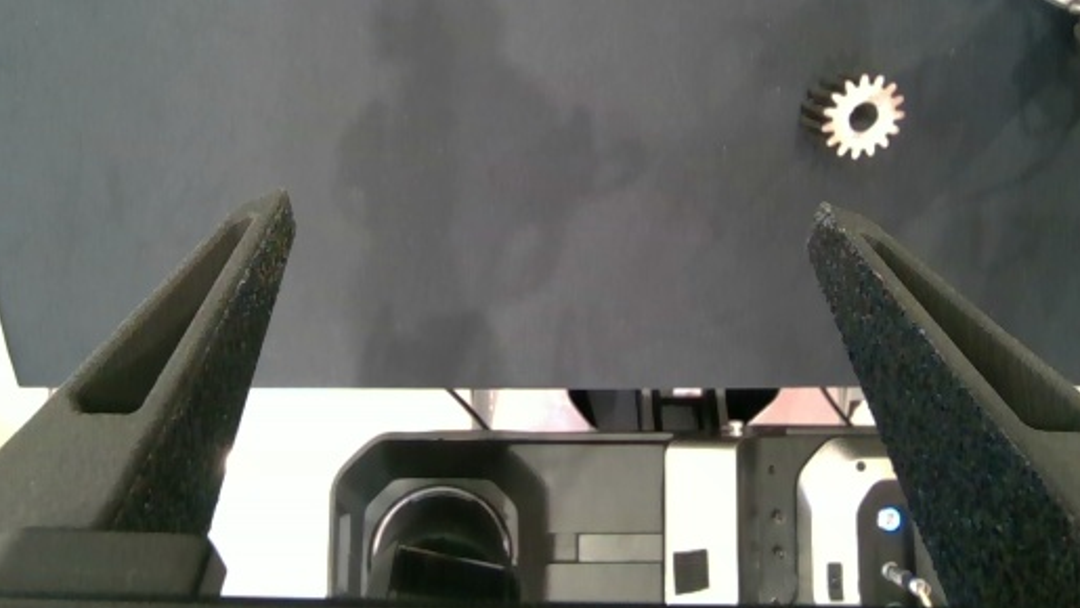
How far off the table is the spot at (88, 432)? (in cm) 29.2 cm.
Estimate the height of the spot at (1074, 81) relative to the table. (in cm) 0.0 cm.
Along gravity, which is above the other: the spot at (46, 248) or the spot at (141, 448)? The spot at (141, 448).
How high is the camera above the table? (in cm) 35.6 cm.
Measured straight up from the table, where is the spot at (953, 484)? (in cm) 29.0 cm.
